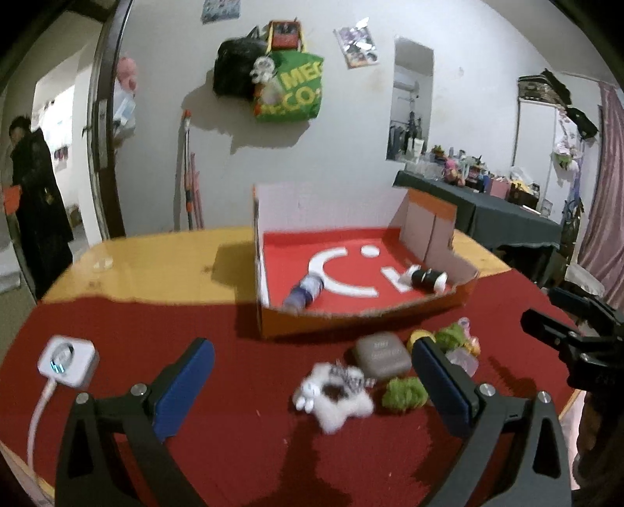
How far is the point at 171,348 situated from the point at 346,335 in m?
0.18

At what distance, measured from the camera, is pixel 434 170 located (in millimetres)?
1183

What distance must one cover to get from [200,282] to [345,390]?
240 millimetres

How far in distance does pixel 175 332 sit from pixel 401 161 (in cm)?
147.5

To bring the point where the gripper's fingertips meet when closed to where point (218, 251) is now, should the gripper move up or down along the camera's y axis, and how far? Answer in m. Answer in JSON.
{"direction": "up", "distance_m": 0.067}

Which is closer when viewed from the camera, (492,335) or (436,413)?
(436,413)

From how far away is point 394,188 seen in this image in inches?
15.26

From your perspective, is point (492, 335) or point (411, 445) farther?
point (492, 335)

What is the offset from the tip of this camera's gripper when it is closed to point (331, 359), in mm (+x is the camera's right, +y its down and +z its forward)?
(19, 48, 80)

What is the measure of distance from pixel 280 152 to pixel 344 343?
116.3cm

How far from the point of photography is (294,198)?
1.195ft

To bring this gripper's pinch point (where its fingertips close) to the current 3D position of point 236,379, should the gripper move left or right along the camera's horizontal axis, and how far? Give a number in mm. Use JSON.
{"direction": "left", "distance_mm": 65}

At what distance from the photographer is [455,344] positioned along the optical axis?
200mm

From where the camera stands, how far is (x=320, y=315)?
20.1cm

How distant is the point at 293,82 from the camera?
0.83 m

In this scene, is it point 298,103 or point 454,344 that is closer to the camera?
point 454,344

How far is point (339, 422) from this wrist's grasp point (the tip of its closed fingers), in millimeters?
81

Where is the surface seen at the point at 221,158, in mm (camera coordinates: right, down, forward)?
(-473, -587, 1093)

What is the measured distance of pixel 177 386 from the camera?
0.07 m

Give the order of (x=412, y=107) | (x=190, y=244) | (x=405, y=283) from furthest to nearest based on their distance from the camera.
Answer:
(x=412, y=107) → (x=190, y=244) → (x=405, y=283)

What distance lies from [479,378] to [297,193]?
1.151 feet

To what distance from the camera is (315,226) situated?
393mm

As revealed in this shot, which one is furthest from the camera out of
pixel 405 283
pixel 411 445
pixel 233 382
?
pixel 405 283

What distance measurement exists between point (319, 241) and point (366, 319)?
0.21 m

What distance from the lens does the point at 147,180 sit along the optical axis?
1046 mm

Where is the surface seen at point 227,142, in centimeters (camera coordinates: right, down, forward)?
(-43.8, -66.2, 105.6)

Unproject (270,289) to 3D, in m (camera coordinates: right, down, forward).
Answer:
(-0.052, 0.024, 0.298)
